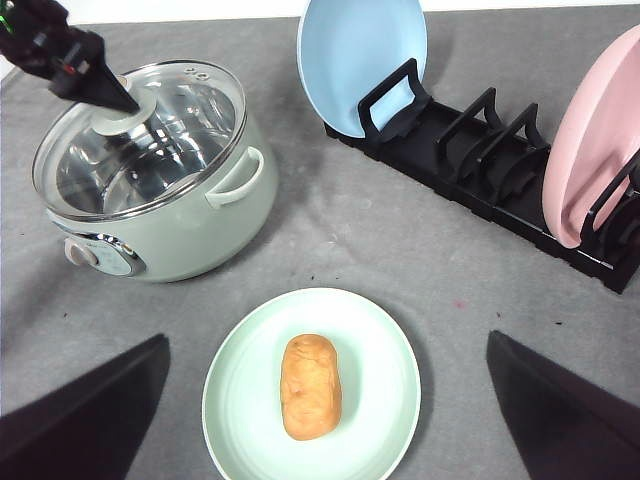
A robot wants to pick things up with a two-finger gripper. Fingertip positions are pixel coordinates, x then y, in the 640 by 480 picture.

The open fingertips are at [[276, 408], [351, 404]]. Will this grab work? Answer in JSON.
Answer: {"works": true}

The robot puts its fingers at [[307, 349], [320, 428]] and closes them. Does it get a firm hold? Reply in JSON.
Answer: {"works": false, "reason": "too_narrow"}

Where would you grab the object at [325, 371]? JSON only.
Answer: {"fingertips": [[275, 391], [352, 382]]}

